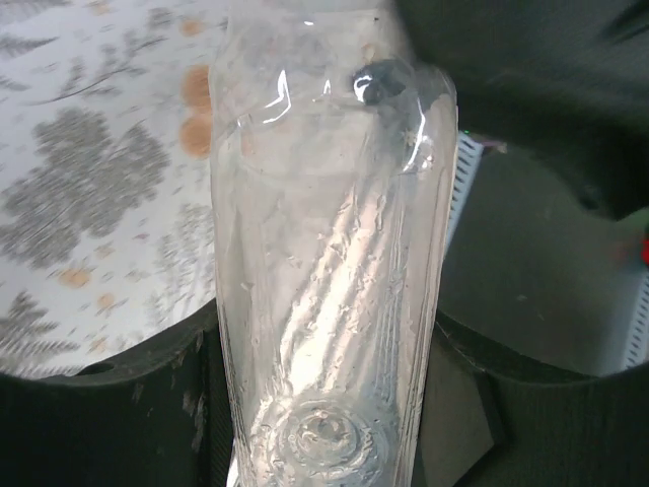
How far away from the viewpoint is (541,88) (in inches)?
2.71

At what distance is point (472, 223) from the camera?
44.0 centimetres

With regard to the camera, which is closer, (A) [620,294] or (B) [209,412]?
(B) [209,412]

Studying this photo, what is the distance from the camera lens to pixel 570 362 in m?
0.487

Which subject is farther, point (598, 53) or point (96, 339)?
point (96, 339)

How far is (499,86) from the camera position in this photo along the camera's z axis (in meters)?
0.071

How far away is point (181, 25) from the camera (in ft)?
1.059

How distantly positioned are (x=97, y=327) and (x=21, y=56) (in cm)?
20.0

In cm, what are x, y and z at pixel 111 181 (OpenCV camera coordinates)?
(-15.8, -4.8, 29.7)

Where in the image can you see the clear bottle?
(325,254)

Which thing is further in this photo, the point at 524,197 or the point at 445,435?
the point at 524,197

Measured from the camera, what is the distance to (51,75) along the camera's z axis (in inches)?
11.21

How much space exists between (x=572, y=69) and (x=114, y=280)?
30.7 centimetres

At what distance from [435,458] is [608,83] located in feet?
0.280

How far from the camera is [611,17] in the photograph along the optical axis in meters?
0.063

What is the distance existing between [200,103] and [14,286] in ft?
0.626

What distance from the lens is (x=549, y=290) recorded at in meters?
0.481

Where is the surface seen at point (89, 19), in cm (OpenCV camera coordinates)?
(-17.4, -16.9, 29.6)
